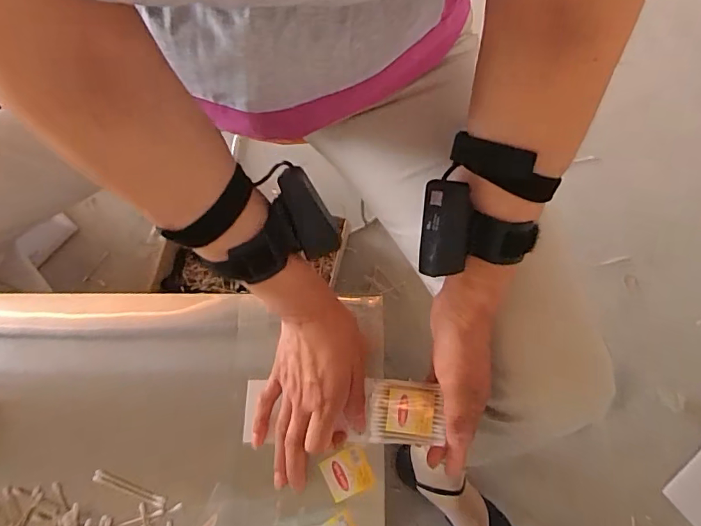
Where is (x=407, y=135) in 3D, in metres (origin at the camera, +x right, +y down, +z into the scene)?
(0.053, -0.119, 0.455)

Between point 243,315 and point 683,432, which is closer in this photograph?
point 243,315

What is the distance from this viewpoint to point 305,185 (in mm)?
376

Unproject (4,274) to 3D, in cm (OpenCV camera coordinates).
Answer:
(-44.9, 1.5, 63.2)

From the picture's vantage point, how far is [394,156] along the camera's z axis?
463 millimetres

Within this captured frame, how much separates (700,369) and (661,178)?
504mm

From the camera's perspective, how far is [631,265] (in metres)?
1.107

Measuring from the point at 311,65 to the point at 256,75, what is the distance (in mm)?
39

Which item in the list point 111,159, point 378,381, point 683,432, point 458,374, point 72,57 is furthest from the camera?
point 683,432

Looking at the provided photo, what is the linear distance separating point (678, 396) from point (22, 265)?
1105 mm

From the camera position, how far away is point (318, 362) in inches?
16.39

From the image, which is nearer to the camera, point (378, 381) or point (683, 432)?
point (378, 381)

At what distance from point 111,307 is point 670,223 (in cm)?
122.3

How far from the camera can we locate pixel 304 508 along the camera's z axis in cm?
44.7

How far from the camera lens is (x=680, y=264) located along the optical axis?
1128 millimetres

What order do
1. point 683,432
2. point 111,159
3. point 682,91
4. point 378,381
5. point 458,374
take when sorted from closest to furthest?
point 111,159 → point 458,374 → point 378,381 → point 683,432 → point 682,91

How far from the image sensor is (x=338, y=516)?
0.447 metres

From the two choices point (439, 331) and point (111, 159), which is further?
point (439, 331)

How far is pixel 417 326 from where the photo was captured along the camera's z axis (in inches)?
35.73

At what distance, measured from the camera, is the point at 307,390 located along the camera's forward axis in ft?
1.385

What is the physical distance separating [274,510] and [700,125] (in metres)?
1.293

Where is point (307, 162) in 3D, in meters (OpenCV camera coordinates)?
(-0.089, -0.209, 1.019)

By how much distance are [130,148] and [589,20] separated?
10.73 inches
